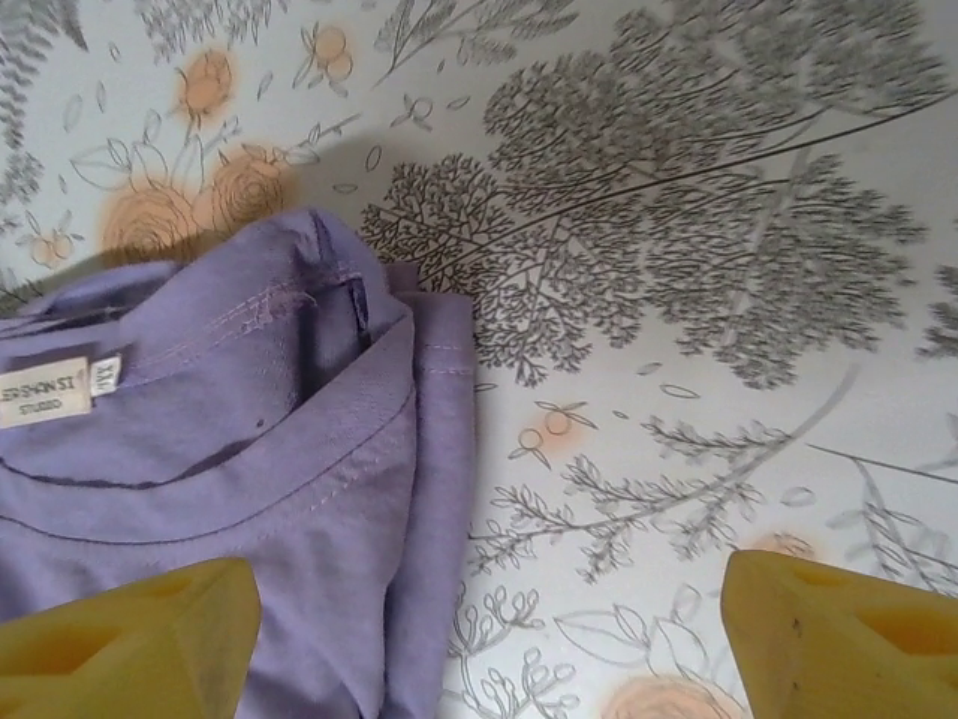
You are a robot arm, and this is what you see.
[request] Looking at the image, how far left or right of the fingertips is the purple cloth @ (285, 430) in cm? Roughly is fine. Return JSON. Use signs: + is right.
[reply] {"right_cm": -5}
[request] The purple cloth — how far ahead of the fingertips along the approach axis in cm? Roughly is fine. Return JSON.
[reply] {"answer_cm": 6}
